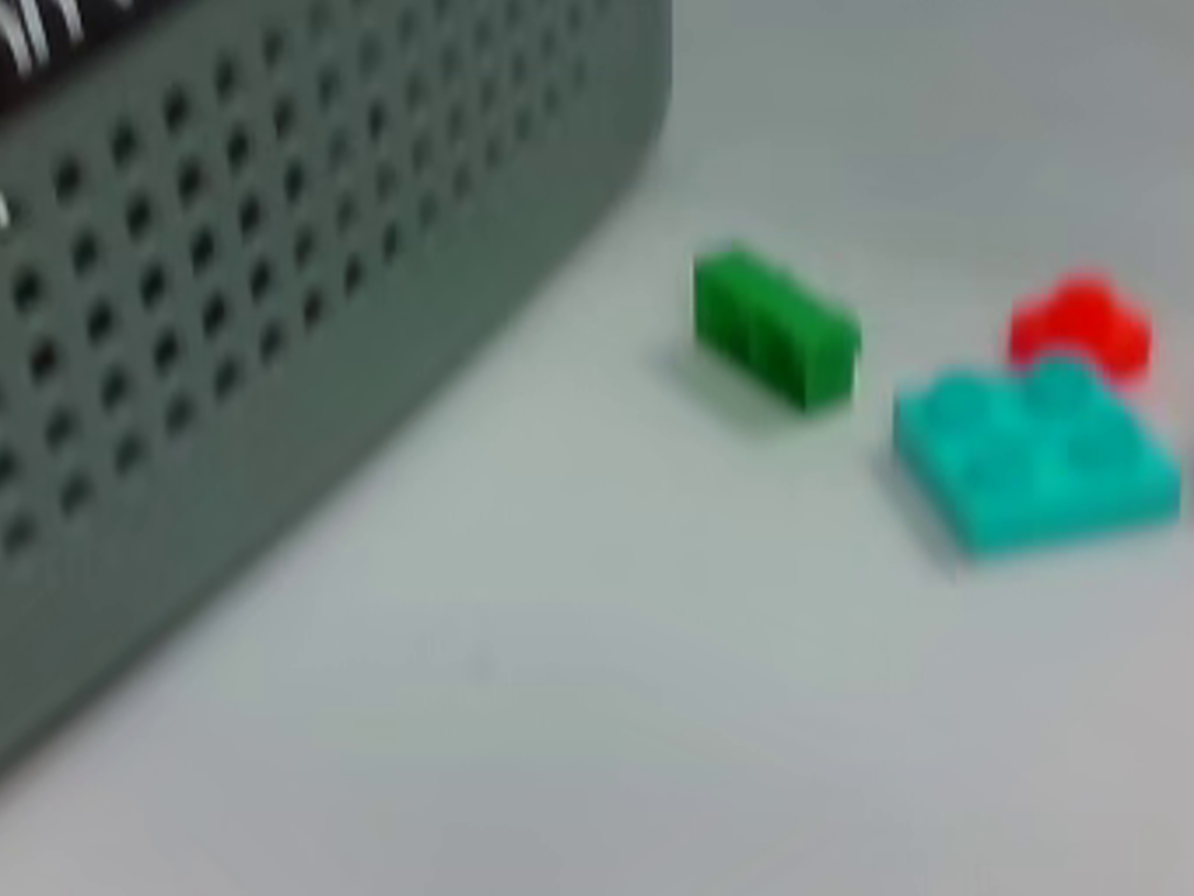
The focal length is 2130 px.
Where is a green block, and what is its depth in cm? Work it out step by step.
Location: (796, 341)
Endpoints: (749, 373), (799, 284)
Size in pixels = √((799 - 749)² + (373 - 284)²) = 102 px
Actual size ≈ 1.7 cm
Distance from the camera = focal length · actual size / size in pixels = 2130 · 1.7 / 102 = 35.5 cm
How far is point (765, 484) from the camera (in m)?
0.333
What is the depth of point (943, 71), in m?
0.443
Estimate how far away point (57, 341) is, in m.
0.268
